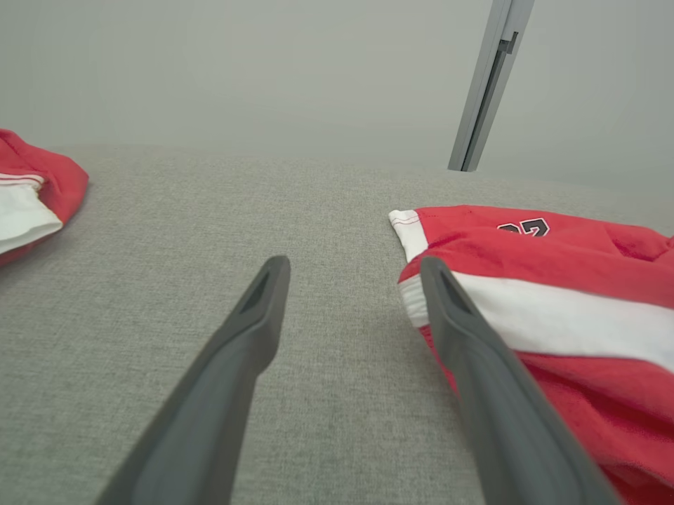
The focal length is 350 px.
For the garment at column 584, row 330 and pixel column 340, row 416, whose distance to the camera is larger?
Pixel column 340, row 416

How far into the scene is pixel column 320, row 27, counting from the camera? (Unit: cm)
About 57.3 centimetres

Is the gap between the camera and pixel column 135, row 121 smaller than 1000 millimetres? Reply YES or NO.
YES

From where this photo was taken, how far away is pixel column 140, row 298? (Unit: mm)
About 215 millimetres

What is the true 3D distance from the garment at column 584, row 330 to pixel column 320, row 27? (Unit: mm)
About 624 millimetres

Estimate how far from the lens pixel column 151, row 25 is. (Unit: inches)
About 23.4 inches

